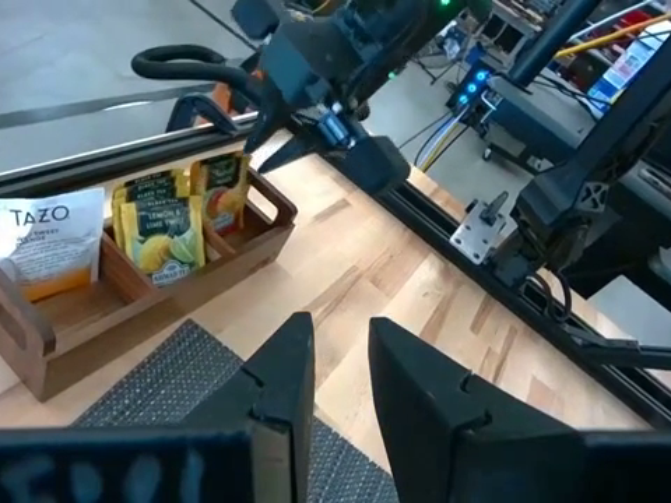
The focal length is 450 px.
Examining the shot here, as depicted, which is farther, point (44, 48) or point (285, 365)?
point (44, 48)

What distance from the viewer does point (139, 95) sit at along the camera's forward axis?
81.63 inches

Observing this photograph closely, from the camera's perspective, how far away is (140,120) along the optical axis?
1.945m

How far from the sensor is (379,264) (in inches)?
21.01

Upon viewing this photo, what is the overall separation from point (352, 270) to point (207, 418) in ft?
1.459

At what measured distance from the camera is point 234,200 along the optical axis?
41.0 centimetres

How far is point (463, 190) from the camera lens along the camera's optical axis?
9.996 ft

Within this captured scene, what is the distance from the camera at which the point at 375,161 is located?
0.339 m

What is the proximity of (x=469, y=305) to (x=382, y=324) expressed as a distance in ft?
1.602

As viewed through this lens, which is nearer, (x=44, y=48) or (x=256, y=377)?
(x=256, y=377)

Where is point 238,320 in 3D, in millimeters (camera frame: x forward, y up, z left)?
(378, -59, 83)

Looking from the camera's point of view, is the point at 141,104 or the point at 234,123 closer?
the point at 234,123

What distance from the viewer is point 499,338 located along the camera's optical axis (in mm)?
544

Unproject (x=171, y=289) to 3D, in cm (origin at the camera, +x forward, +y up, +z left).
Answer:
(30.9, -2.7, 11.5)

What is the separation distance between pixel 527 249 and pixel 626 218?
15.43 inches

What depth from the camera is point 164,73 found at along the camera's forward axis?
175.0 cm

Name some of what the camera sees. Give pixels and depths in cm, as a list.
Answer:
- white TAZO packet [49,239]: 26.9 cm

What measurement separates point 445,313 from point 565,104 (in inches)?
28.12
